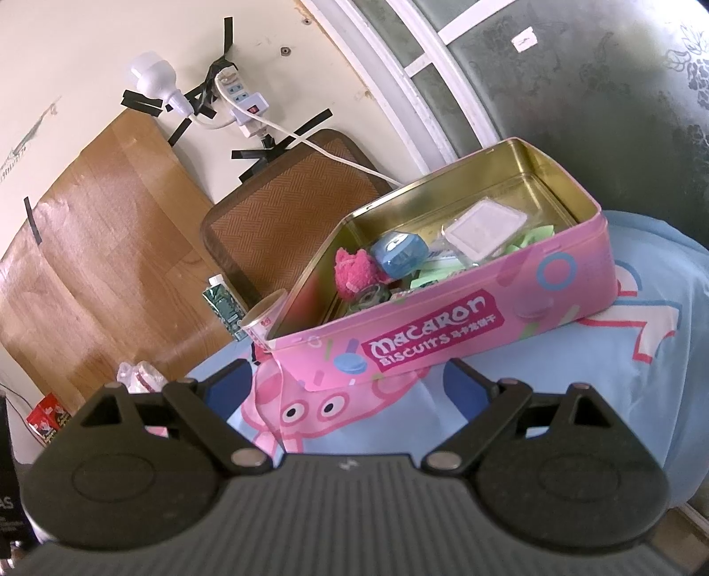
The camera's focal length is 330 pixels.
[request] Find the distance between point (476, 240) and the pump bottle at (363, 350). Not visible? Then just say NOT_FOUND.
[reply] NOT_FOUND
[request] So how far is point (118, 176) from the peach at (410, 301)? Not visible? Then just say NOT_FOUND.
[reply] NOT_FOUND
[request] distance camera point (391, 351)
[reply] 25.4 cm
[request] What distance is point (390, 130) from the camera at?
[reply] 67.4 cm
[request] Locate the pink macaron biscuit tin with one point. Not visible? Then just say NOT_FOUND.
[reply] (443, 327)
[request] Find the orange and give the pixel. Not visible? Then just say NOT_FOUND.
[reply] NOT_FOUND
